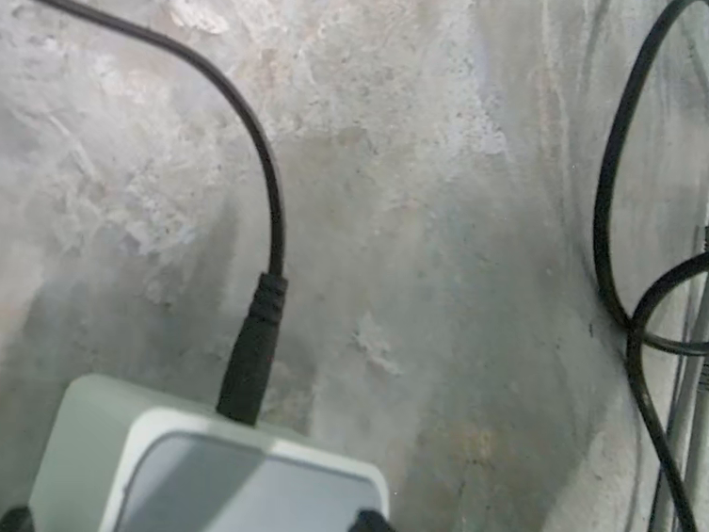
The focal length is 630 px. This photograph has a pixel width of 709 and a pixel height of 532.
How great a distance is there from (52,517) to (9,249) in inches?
1.57

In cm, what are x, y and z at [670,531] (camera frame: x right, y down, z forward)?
(13.5, 10.8, 35.0)

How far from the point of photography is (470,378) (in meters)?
0.21

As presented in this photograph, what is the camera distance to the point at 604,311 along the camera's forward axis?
28.6cm

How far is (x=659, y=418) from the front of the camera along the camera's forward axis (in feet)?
1.11

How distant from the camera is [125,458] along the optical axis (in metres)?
0.09

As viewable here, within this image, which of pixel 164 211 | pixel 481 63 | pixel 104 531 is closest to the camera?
pixel 104 531

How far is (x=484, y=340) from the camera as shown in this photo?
21.5 centimetres

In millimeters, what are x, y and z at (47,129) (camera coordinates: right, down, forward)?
(-52, -21, 98)

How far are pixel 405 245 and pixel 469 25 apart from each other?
68 millimetres

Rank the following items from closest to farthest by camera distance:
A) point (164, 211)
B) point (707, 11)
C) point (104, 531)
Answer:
point (104, 531)
point (164, 211)
point (707, 11)

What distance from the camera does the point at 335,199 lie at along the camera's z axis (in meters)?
0.16

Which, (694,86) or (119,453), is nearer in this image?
(119,453)

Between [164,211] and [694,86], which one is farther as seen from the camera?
[694,86]

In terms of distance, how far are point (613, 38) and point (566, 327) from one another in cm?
11.2

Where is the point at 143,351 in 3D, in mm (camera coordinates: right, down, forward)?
(-40, 16, 118)

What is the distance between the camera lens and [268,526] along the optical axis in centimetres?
11.5

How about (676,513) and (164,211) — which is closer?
(164,211)

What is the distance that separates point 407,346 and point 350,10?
85 millimetres

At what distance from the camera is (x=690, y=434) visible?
0.36 m

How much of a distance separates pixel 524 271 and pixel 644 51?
113 mm

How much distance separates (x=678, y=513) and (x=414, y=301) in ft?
0.72

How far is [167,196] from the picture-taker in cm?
11.9
